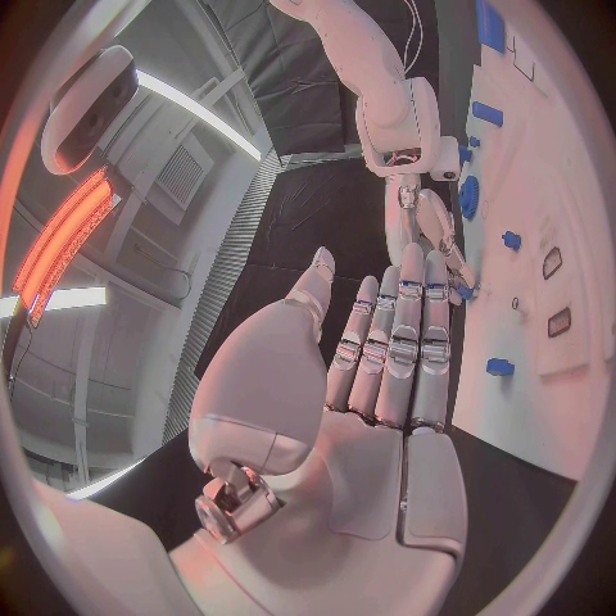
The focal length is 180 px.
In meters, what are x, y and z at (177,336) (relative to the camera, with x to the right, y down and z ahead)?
(-1.277, 0.203, 1.366)

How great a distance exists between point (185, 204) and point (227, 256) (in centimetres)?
93.1

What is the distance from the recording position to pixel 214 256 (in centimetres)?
150.5

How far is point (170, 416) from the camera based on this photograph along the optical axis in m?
1.19

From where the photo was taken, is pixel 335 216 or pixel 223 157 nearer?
pixel 335 216

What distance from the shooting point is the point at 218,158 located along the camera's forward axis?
1.77 metres

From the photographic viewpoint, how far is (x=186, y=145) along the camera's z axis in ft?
4.21

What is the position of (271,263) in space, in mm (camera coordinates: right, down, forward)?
(-251, -237, 1064)

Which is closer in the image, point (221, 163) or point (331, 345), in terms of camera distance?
point (331, 345)

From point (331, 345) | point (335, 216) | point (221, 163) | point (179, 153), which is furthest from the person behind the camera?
point (221, 163)

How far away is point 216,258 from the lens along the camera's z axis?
1.46 meters

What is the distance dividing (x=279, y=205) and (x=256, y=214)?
0.27 metres

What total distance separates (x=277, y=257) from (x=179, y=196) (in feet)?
4.91

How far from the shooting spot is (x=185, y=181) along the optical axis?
1434mm

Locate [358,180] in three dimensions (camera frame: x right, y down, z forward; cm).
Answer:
(29.3, -64.3, 93.3)

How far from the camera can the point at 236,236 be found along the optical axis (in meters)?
1.39

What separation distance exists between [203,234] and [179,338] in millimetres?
908

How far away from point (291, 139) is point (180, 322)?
1.63 metres

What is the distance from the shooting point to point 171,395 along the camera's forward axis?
4.109 ft

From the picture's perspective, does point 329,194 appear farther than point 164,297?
No

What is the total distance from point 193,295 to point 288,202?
1124mm

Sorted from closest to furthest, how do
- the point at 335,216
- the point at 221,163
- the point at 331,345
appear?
1. the point at 331,345
2. the point at 335,216
3. the point at 221,163

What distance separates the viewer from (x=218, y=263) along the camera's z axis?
4.642 feet
